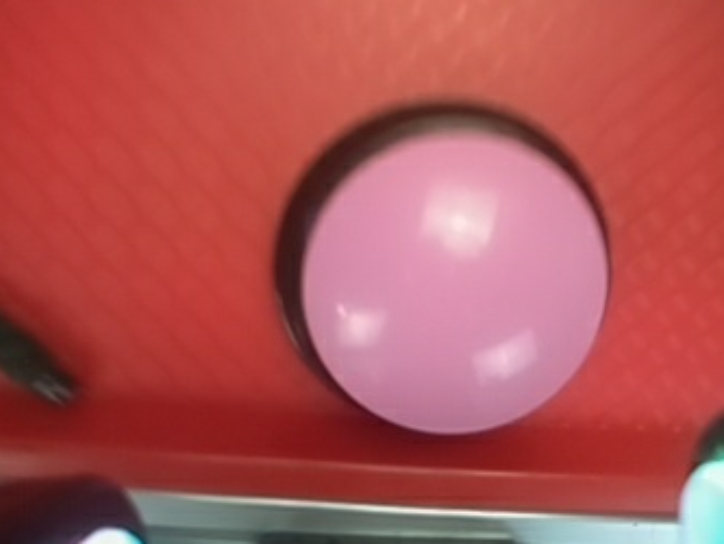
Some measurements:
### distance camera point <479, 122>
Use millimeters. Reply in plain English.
Point <479, 122> lies at roughly 166 millimeters from the camera.

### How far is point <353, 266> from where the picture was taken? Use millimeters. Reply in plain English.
Relative to the camera, point <353, 266> sits at a depth of 161 millimeters.

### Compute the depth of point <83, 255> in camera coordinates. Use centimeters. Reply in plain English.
Measured from the camera, point <83, 255> is 19.4 centimeters away.

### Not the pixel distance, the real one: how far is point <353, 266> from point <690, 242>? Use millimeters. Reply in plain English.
The vector from point <353, 266> to point <690, 242> has a length of 101 millimeters.

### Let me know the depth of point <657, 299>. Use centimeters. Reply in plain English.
The camera sees point <657, 299> at a depth of 19.8 centimeters.

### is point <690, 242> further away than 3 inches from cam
yes

